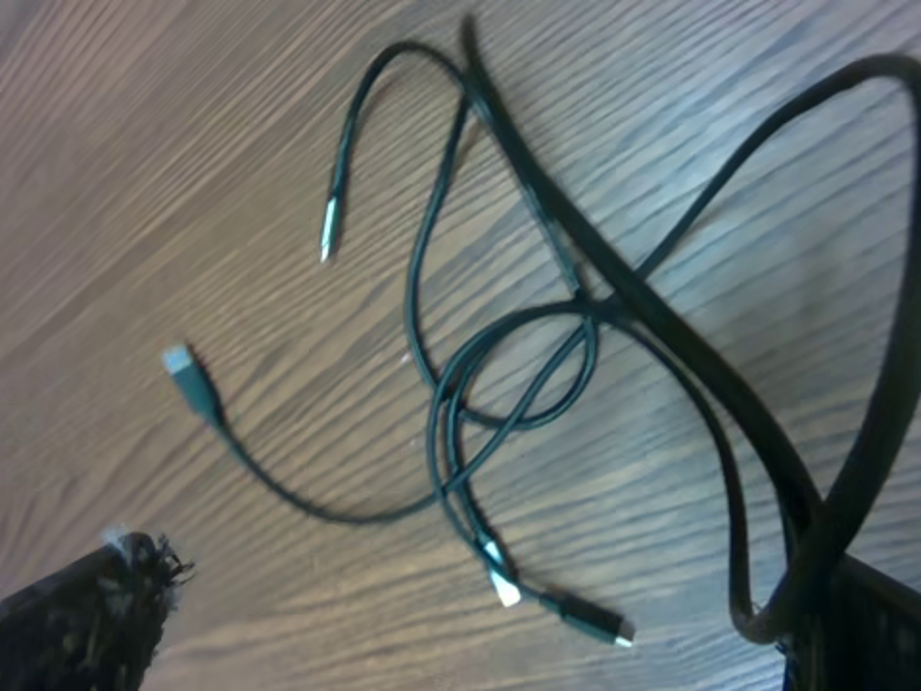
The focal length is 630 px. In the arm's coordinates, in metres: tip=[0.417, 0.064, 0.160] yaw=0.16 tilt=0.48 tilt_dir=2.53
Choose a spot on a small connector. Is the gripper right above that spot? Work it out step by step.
Small connector: at (580, 613)
Where the gripper would land: (634, 390)
Offset right in the image ≈ -0.020 m
Offset up in the image ≈ -0.099 m
Image right, in the arm's axes = (cos(yaw), sin(yaw)) = (cos(0.16), sin(0.16)) = (0.987, 0.159)
Image up, in the arm's axes = (-sin(yaw), cos(yaw)) = (-0.159, 0.987)
Move = offset right × image right + offset up × image up = -0.020 × (0.987, 0.159) + (-0.099) × (-0.159, 0.987) = (-0.004, -0.101) m
New position = tip + move = (0.417, 0.064) + (-0.004, -0.101) = (0.413, -0.037) m
Length of the move = √((-0.004)² + (-0.101)²) = 0.101 m
Lined up (within 0.02 m)? 0.101 ≥ 0.02, so no
